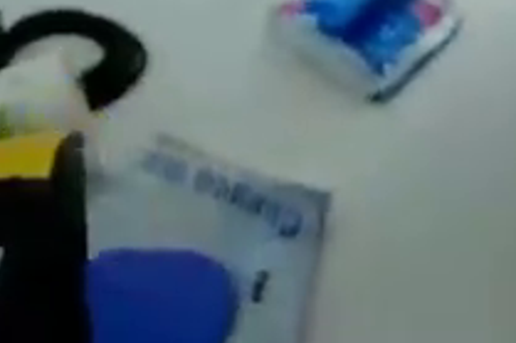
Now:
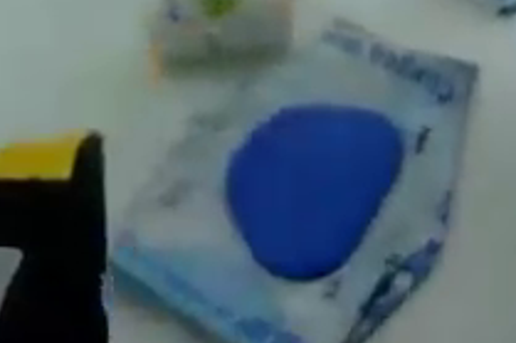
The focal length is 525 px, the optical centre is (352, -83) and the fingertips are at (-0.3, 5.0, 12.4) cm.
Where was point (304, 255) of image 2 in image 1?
out of view
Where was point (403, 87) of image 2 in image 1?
[238, 220]
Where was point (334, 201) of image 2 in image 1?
out of view
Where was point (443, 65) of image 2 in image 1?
[285, 192]
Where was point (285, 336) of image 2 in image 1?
out of view
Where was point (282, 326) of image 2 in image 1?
out of view
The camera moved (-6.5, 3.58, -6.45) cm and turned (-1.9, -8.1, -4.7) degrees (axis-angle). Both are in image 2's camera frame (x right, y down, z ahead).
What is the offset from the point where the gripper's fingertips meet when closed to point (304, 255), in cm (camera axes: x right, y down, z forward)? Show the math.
Same point in image 1: out of view, so can't triangulate
Estimated depth ≈ 19.2 cm
Right of the camera ≈ -2.0 cm
Down from the camera ≈ 14.6 cm
Offset = (right, down, depth) - fingertips = (-2.0, 14.6, 19.2) - (-0.3, 5.0, 12.4) = (-1.7, 9.6, 6.8) cm
If I closed now, would that point be between the fingertips? no
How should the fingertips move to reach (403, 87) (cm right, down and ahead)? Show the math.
Same point in image 1: (238, 220)
Lens distortion: too large to triangulate
Estimated depth ≈ 29.8 cm
Right of the camera ≈ 3.0 cm
Down from the camera ≈ 10.1 cm
Offset = (right, down, depth) - fingertips = (3.0, 10.1, 29.8) - (-0.3, 5.0, 12.4) = (3.3, 5.1, 17.4) cm
If I closed now, would that point be between the fingertips? no
